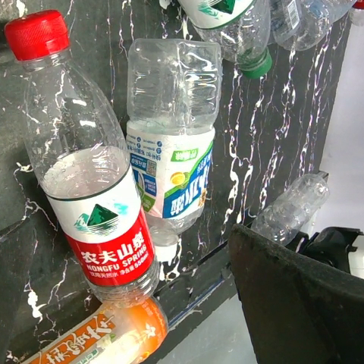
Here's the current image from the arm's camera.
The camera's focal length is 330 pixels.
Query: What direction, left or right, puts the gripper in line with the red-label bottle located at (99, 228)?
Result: Left.
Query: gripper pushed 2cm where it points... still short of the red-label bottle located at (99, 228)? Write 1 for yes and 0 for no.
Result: 1
